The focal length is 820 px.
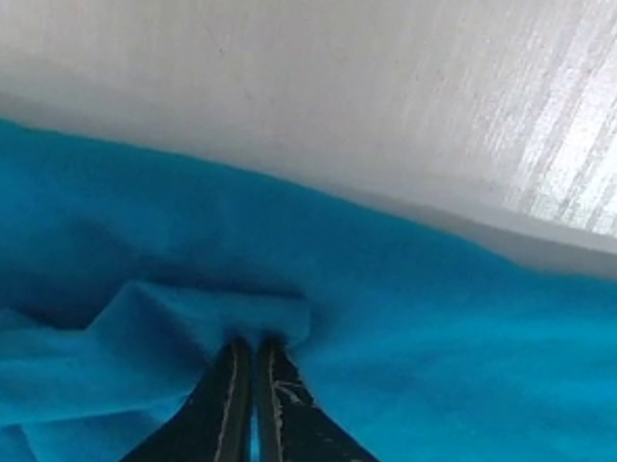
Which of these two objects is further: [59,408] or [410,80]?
[59,408]

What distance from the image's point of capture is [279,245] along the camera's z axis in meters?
0.130

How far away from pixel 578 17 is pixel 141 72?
61mm

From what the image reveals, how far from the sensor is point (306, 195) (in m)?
0.127

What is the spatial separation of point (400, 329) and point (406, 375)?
0.042 ft

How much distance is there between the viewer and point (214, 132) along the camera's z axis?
12.6 cm

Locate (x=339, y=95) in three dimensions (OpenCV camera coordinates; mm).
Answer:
(4, -19, 118)

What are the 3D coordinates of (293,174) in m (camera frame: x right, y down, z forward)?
(-0.002, -0.009, 0.128)

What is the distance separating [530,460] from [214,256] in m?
0.069

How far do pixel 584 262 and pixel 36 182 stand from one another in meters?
0.087

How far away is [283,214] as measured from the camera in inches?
5.03

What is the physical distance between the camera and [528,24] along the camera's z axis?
0.108 m

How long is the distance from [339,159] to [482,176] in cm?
2.1

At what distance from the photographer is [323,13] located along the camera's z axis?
4.41 inches

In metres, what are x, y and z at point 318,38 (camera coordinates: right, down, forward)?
(0.001, -0.026, 0.114)

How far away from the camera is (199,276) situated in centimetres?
13.5

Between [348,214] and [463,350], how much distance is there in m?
0.032

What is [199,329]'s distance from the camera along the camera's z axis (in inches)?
5.39

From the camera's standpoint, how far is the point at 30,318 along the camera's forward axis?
146 mm

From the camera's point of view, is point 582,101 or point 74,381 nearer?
point 582,101

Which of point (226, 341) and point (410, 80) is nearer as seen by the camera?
point (410, 80)
